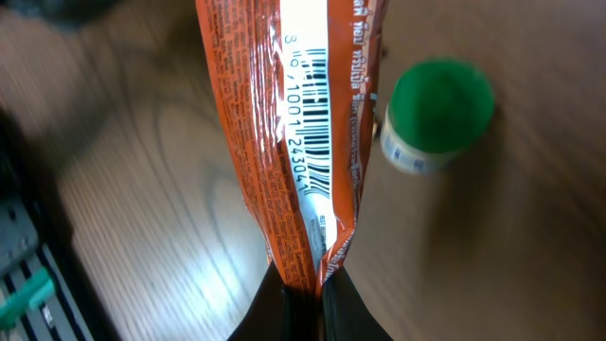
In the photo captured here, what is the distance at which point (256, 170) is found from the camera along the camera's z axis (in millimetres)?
72

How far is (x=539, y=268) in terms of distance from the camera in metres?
0.25

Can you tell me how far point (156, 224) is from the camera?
31.0cm

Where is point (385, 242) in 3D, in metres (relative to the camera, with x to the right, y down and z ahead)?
(0.076, 0.064, 0.272)

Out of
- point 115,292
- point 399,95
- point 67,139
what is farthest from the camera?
point 67,139

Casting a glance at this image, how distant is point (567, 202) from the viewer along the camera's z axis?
0.26 metres

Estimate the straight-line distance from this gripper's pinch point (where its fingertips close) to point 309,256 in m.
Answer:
0.03

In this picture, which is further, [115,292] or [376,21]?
[115,292]

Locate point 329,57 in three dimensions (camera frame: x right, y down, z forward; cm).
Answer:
(0.6, -2.3, 6.4)

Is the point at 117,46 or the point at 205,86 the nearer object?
the point at 205,86

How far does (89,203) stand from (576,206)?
46.4 centimetres

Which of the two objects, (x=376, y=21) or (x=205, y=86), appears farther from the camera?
(x=205, y=86)

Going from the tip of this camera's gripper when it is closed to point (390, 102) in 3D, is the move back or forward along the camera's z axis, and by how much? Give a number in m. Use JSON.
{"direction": "forward", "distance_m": 0.126}

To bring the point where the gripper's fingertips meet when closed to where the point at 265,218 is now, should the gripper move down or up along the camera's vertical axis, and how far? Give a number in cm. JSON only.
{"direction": "up", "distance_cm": 2.3}

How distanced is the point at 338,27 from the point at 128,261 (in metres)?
0.33

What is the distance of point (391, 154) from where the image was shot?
0.856ft

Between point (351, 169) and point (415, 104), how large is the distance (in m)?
0.16

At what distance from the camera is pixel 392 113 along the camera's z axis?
0.22m

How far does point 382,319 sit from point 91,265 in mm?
288

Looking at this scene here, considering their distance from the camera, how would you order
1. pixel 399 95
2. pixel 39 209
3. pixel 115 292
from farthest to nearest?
pixel 39 209, pixel 115 292, pixel 399 95

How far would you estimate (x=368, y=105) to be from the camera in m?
0.07

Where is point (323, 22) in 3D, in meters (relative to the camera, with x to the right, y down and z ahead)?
(0.005, -0.030, 0.062)

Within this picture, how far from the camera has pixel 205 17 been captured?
0.07 m

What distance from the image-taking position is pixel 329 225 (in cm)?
7.4

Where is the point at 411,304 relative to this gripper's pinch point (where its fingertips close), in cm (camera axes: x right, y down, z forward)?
(9.4, 7.9, 16.2)

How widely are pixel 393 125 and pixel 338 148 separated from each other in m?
0.17

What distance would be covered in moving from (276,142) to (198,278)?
0.26 metres
